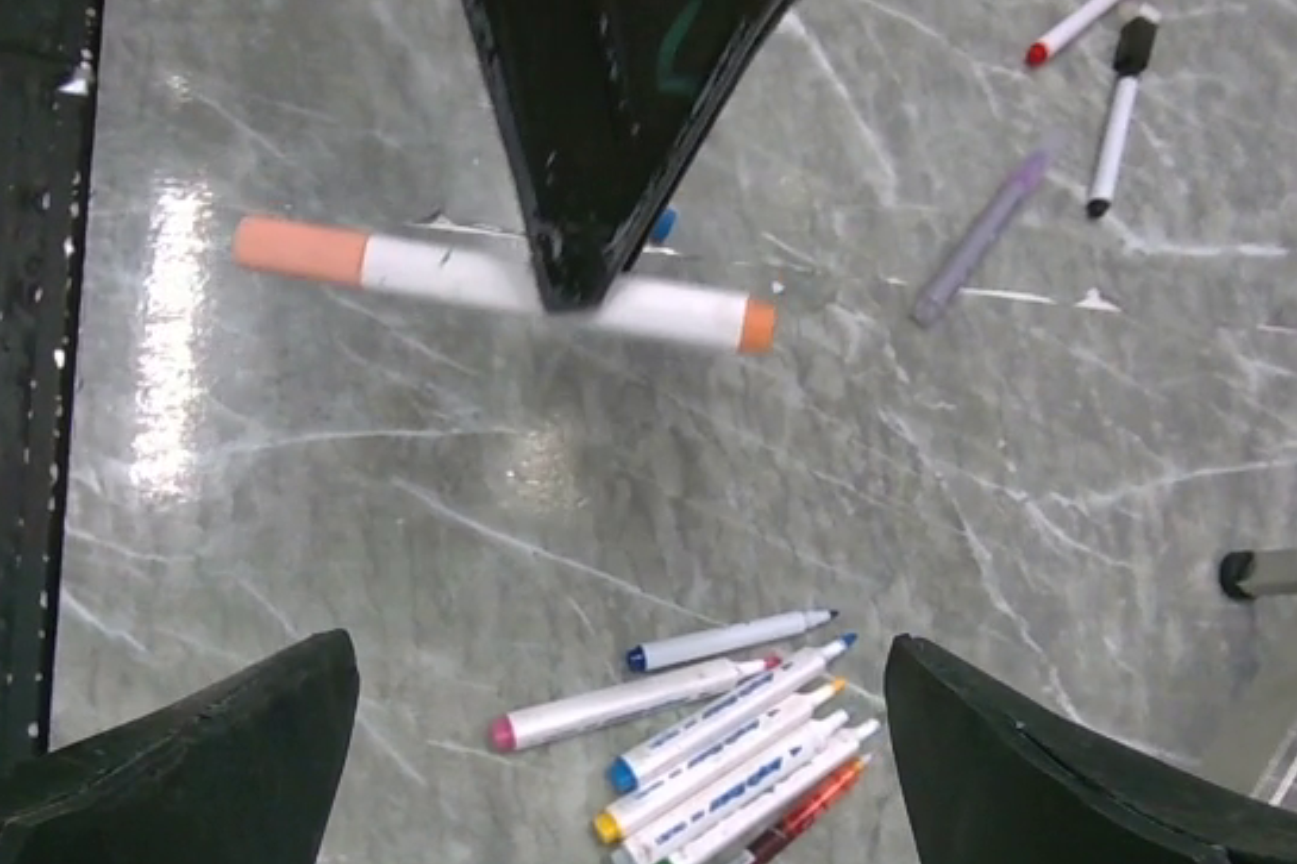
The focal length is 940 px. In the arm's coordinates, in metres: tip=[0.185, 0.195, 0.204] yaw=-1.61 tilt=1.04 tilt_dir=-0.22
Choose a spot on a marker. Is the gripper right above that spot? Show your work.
Marker: pixel (669, 653)
Where the gripper would land: (483, 664)
Offset right in the picture ≈ 0.068 m
Offset up in the picture ≈ 0.005 m
Picture right, in the arm's axes = (cos(yaw), sin(yaw)) = (cos(-1.61), sin(-1.61)) = (-0.039, -0.999)
Picture up, in the arm's axes = (-sin(yaw), cos(yaw)) = (0.999, -0.039)
Move = offset right × picture right + offset up × picture up = 0.068 × (-0.039, -0.999) + 0.005 × (0.999, -0.039) = (0.002, -0.068) m
Target = tip + move = (0.185, 0.195) + (0.002, -0.068) = (0.187, 0.127) m
Distance to move = √(0.002² + (-0.068)²) = 0.068 m
Lined up (within 0.02 m)? 0.068 ≥ 0.02, so no
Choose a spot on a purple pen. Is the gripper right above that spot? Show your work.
Purple pen: pixel (1024, 179)
Where the gripper would land: (483, 664)
Offset right in the picture ≈ 0.237 m
Offset up in the picture ≈ 0.218 m
Picture right, in the arm's axes = (cos(yaw), sin(yaw)) = (cos(-1.61), sin(-1.61)) = (-0.039, -0.999)
Picture up, in the arm's axes = (-sin(yaw), cos(yaw)) = (0.999, -0.039)
Move = offset right × picture right + offset up × picture up = 0.237 × (-0.039, -0.999) + 0.218 × (0.999, -0.039) = (0.209, -0.245) m
Target = tip + move = (0.185, 0.195) + (0.209, -0.245) = (0.394, -0.050) m
Distance to move = √(0.209² + (-0.245)²) = 0.322 m
Lined up (within 0.02 m)? 0.322 ≥ 0.02, so no
